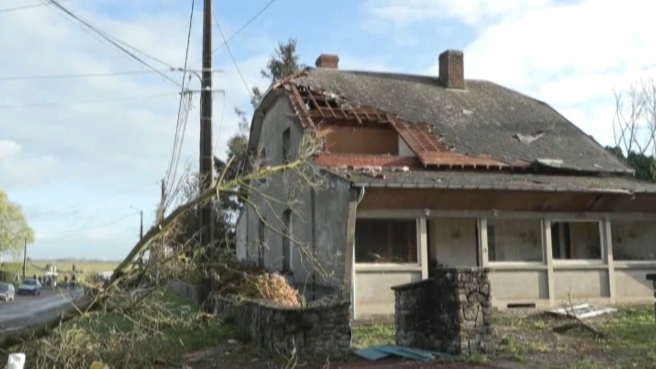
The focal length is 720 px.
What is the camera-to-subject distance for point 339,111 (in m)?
19.2

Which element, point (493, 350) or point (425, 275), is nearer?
point (493, 350)

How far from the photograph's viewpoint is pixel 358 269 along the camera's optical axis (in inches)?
616

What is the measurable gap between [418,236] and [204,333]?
212 inches

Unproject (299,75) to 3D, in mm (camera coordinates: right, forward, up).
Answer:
(-849, 21534, 3276)

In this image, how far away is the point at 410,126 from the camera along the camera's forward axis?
19.5 m

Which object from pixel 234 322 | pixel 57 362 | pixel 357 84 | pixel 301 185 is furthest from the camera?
pixel 357 84

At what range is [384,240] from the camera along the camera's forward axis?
16.4 meters

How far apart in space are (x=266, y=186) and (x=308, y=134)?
844 cm

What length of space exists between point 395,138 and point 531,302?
213 inches

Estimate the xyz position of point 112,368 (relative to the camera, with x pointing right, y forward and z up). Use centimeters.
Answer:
(-311, 1019, -266)

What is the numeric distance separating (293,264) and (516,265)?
5.83 metres

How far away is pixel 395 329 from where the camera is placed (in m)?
12.5

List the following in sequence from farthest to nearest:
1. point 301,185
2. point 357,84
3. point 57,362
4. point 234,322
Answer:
point 357,84, point 301,185, point 234,322, point 57,362

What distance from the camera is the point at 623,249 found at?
18.8 metres

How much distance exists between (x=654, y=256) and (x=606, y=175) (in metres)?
2.37

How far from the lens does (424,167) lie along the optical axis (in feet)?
57.9

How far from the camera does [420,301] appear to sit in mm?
11359

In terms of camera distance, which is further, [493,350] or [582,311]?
[582,311]

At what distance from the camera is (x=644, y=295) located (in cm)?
1808

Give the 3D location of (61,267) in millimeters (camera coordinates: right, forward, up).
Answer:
(-4293, 11325, -1338)

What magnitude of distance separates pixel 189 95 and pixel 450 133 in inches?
309

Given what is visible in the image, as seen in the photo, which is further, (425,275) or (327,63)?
(327,63)
